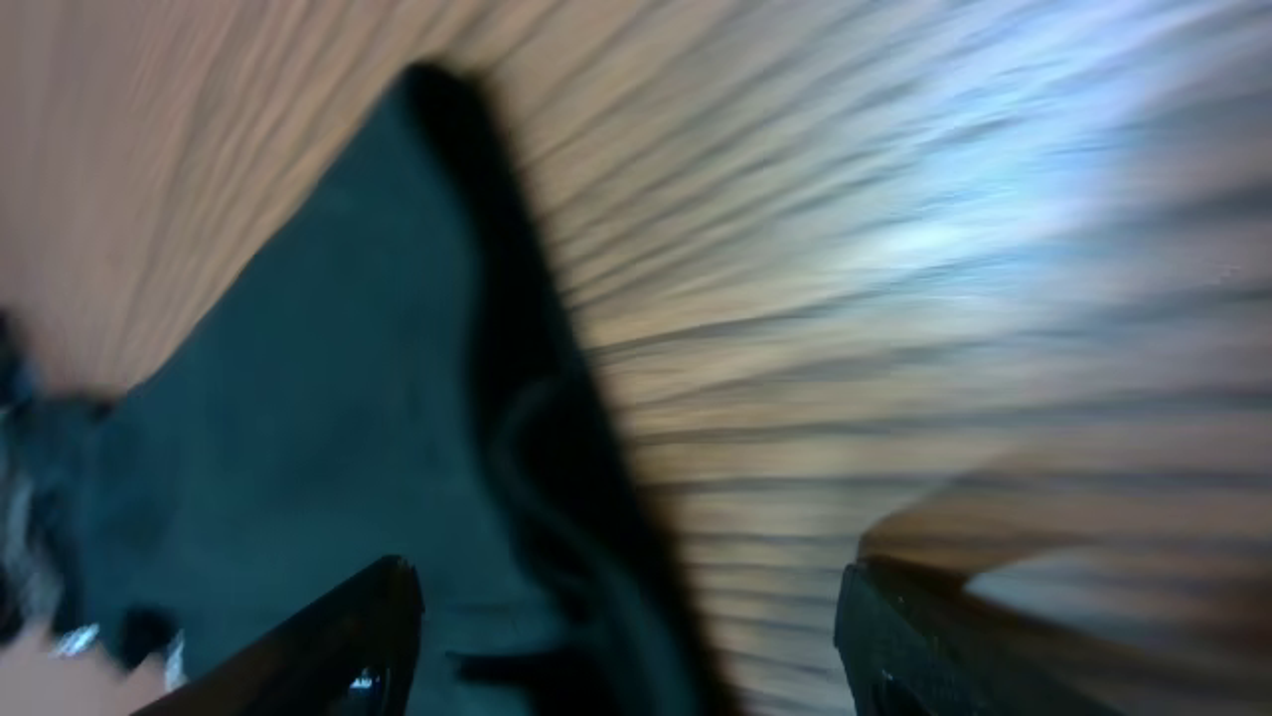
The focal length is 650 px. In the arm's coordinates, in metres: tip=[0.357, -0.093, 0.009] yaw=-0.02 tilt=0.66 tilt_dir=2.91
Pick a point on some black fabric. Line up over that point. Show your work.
Black fabric: pixel (364, 424)
Spot straight below the gripper: (709, 525)
Offset right in the picture ≈ -0.108 m
Offset up in the picture ≈ -0.009 m (measured parallel to the ground, though from here the point appears above the landing spot)
Picture right, in the arm's axes = (cos(yaw), sin(yaw)) = (cos(-0.02), sin(-0.02)) = (1.000, -0.020)
Picture up, in the arm's axes = (-sin(yaw), cos(yaw)) = (0.020, 1.000)
Move = offset right · picture right + offset up · picture up = -0.108 · (1.000, -0.020) + (-0.009) · (0.020, 1.000) = (-0.108, -0.007) m
Target = tip + move = (0.357, -0.093) + (-0.108, -0.007) = (0.249, -0.100) m
Distance to move = √((-0.108)² + (-0.007)²) = 0.108 m
Lined up before moving (within 0.02 m)? 0.108 ≥ 0.02, so no
